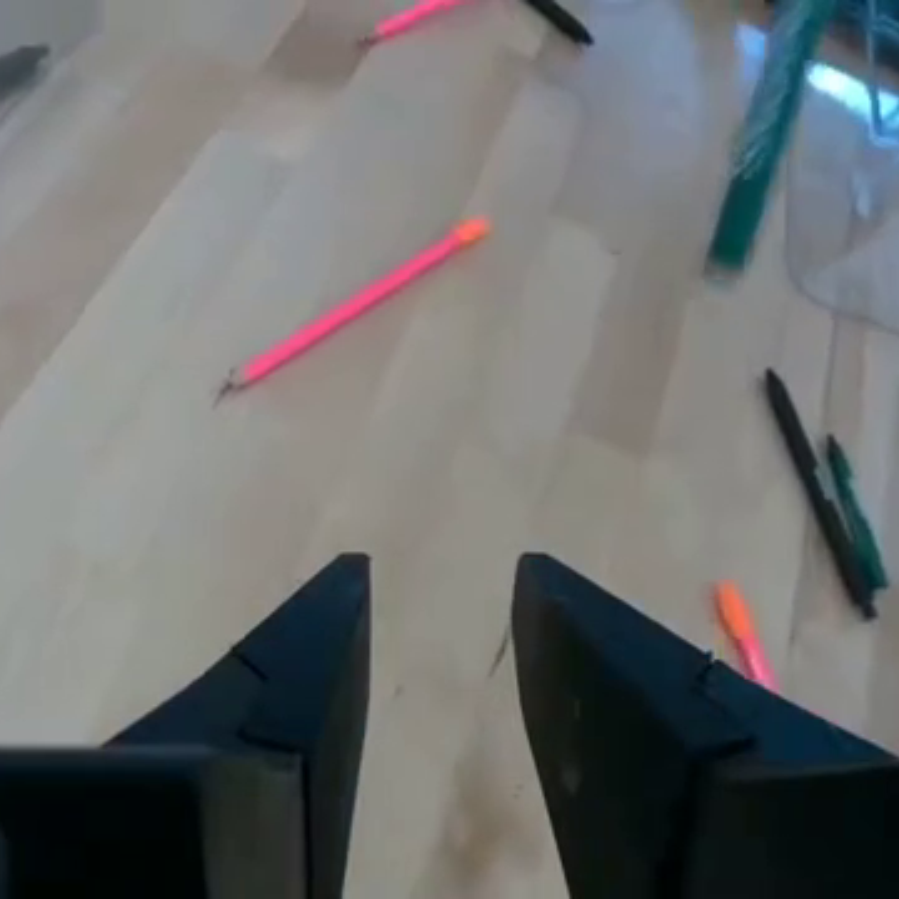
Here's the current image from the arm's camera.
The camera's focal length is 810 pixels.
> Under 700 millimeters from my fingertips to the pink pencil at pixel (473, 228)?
yes
